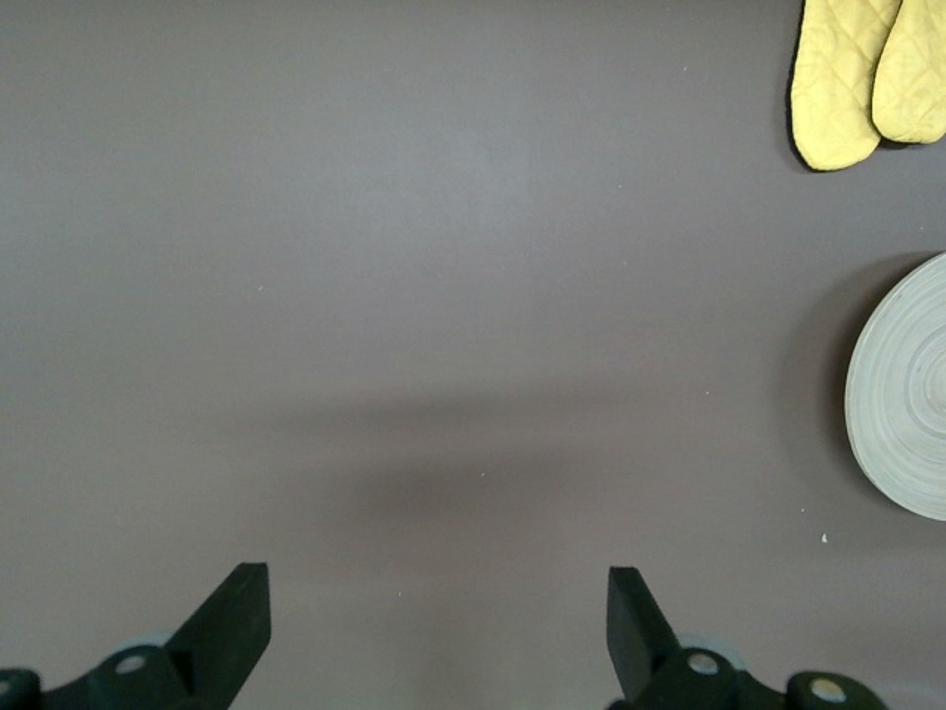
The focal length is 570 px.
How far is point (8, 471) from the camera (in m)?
0.588
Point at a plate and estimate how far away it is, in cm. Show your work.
Location: (895, 392)
Endpoints: (895, 286), (895, 502)
Apparent size = 502 - 286 = 216 px
Physical size ≈ 23.1 cm
Distance from the camera = focal length · physical size / apparent size = 570 · 23.1 / 216 = 61.0 cm
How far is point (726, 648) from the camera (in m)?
0.655
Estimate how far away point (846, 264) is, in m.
0.592
